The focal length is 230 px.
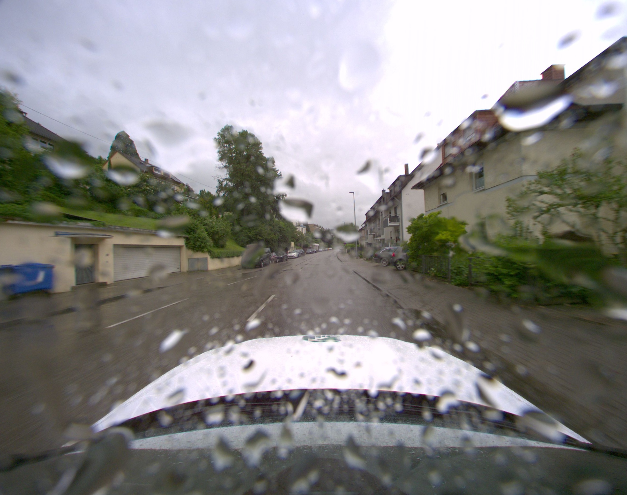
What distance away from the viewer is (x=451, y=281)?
28.5ft

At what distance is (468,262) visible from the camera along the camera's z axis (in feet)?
22.0

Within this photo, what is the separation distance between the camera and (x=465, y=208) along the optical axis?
13.9 meters

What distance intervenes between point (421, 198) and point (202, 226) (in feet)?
75.9

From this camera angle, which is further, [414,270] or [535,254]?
[414,270]

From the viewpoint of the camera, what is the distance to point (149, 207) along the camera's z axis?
35932 millimetres

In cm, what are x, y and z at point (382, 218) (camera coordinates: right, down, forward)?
(926, -397, 3383)

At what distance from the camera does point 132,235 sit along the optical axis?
571 inches

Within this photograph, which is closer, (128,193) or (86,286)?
(86,286)

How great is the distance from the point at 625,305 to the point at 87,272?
65.9ft

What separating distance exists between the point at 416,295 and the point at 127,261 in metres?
16.6

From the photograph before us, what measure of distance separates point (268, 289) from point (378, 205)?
35069mm

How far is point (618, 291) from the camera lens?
18.8 feet

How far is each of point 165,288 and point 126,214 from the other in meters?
18.7

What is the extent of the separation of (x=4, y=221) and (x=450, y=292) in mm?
16376

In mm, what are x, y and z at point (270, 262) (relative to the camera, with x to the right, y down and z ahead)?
(-5246, 1825, 25824)

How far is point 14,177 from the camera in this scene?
422 inches

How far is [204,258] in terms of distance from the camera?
20.2 m

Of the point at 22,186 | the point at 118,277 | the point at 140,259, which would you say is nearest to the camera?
the point at 22,186

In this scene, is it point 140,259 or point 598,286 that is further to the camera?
point 140,259

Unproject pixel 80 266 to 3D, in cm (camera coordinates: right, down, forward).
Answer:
(-1178, 101, 1167)

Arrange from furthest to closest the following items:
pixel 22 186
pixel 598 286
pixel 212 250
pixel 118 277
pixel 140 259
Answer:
pixel 212 250 > pixel 140 259 > pixel 118 277 > pixel 22 186 > pixel 598 286

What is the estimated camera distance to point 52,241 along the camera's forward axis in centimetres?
1038
